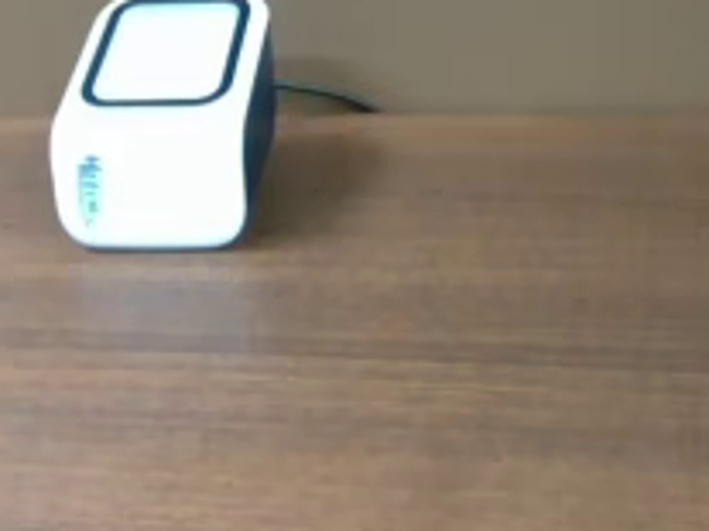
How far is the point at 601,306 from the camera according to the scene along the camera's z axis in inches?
17.98

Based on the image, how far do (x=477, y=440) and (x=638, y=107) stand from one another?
0.295 meters

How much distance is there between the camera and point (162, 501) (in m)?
0.383

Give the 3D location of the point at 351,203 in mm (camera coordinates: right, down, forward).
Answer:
(-1, -31, 549)

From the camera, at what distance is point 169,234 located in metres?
0.518

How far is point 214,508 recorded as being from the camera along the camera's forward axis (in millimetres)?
377

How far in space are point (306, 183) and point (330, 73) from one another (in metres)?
0.093

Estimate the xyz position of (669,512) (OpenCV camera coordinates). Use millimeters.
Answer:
(101, 78, 355)

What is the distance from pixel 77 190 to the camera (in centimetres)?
51.5

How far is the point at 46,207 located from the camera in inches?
22.54

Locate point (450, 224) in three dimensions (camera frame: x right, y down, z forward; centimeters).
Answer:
(4.6, -2.0, 52.4)

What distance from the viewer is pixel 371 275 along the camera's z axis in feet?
1.611

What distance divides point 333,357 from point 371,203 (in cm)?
12.4

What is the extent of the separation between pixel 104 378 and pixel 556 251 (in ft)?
0.652

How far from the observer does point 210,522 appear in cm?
37.2

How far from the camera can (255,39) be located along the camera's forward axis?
21.21 inches

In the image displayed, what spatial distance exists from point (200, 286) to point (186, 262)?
2.3 centimetres
